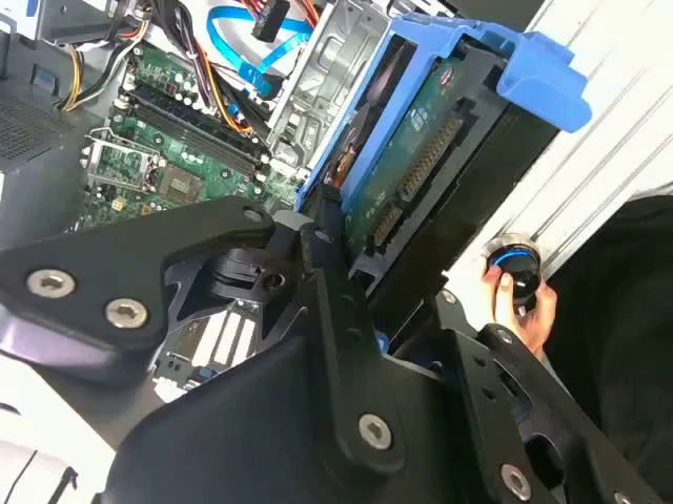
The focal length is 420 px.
Which one is closer up, pixel (441,176) or pixel (21,264)?
Pixel (21,264)

Which one is closer up, pixel (206,183) or pixel (422,452)?
Pixel (422,452)

Which one is closer up, pixel (308,426) or pixel (476,108)?
Pixel (308,426)

What depth does the camera see pixel (545,104) at?
86 mm

